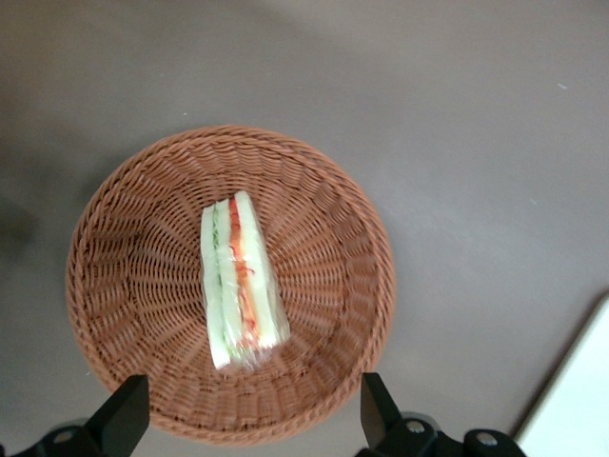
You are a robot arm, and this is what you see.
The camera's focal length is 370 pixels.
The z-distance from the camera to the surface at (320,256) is 36.8 cm.
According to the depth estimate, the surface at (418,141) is 37.5 cm from the camera.
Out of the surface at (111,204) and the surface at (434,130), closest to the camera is the surface at (111,204).
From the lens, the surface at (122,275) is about 35.4 cm away.
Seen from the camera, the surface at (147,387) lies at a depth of 14.0 cm.
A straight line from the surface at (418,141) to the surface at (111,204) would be 29.5 cm long.
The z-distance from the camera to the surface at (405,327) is 39.5 cm.
